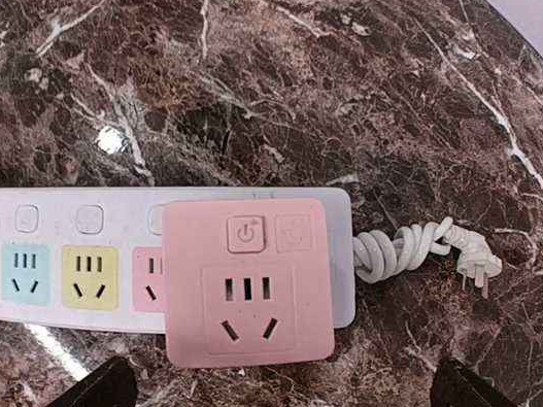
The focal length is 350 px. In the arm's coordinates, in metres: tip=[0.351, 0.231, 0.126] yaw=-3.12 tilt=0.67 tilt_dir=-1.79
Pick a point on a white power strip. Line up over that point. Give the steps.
White power strip: at (31, 231)
Where the gripper would land: (274, 365)
Gap right in the picture ≈ -0.128 m
Gap up in the picture ≈ 0.051 m
Picture right, in the arm's axes = (cos(yaw), sin(yaw)) = (cos(-3.12), sin(-3.12)) = (-1.000, -0.022)
Picture up, in the arm's axes = (-sin(yaw), cos(yaw)) = (0.022, -1.000)
Move = gap right × picture right + gap up × picture up = -0.128 × (-1.000, -0.022) + 0.051 × (0.022, -1.000) = (0.129, -0.048) m
Goal = tip + move = (0.351, 0.231) + (0.129, -0.048) = (0.480, 0.183) m
Length of the move = √(0.129² + (-0.048)²) = 0.138 m
Lined up to begin with (within 0.02 m)? 0.138 ≥ 0.02, so no
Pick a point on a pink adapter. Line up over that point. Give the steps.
Pink adapter: at (246, 262)
Where the gripper would land: (274, 365)
Gap right in the picture ≈ -0.009 m
Gap up in the picture ≈ 0.036 m
Picture right, in the arm's axes = (cos(yaw), sin(yaw)) = (cos(-3.12), sin(-3.12)) = (-1.000, -0.022)
Picture up, in the arm's axes = (-sin(yaw), cos(yaw)) = (0.022, -1.000)
Move = gap right × picture right + gap up × picture up = -0.009 × (-1.000, -0.022) + 0.036 × (0.022, -1.000) = (0.010, -0.036) m
Goal = tip + move = (0.351, 0.231) + (0.010, -0.036) = (0.361, 0.195) m
Length of the move = √(0.010² + (-0.036)²) = 0.037 m
Lined up to begin with (within 0.02 m)? 0.037 ≥ 0.02, so no
